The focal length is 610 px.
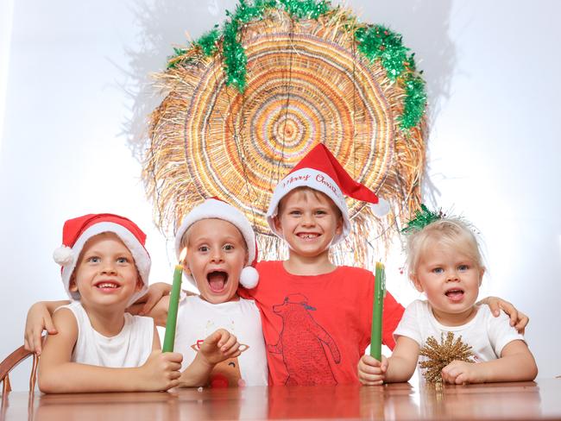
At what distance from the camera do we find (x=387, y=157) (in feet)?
7.55

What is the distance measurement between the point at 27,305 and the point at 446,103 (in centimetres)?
186

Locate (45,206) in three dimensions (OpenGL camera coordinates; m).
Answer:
(-0.95, 0.02, -2.47)

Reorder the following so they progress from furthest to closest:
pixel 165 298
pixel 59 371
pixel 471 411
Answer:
pixel 165 298, pixel 59 371, pixel 471 411

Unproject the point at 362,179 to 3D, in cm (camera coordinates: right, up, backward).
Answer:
(31, 12, -231)

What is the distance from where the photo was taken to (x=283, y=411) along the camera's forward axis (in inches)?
18.6

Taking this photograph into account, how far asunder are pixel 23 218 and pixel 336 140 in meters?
1.30

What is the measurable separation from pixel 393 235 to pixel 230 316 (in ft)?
3.19

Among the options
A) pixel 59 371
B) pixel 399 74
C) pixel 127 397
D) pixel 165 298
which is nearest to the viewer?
pixel 127 397

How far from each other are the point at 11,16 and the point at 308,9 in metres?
1.30

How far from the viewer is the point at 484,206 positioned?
2391 mm

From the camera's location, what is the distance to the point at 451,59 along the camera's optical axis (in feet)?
8.20

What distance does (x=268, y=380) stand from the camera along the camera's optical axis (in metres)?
1.52

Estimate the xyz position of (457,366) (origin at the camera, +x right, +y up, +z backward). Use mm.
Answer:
(296, -260, -1020)

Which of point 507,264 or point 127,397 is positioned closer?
point 127,397

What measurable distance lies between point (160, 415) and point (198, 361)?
68 centimetres

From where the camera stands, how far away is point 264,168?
7.72 ft

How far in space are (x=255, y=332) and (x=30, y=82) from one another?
1.68m

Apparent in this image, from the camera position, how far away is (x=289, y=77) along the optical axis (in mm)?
2385

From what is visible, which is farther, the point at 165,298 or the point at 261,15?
the point at 261,15

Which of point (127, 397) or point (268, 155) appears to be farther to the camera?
point (268, 155)

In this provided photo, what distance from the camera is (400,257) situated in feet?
7.65

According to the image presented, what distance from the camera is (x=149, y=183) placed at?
2400mm
